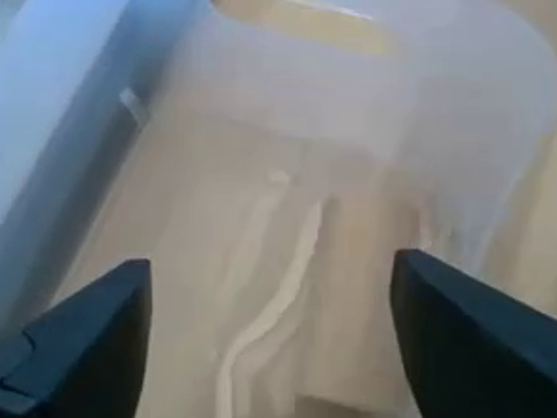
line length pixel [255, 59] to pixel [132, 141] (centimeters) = 6
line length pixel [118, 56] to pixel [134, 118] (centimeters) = 3
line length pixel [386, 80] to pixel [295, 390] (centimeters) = 12
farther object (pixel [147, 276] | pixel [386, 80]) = pixel [386, 80]
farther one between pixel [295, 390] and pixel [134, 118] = pixel [134, 118]
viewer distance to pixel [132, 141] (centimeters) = 24
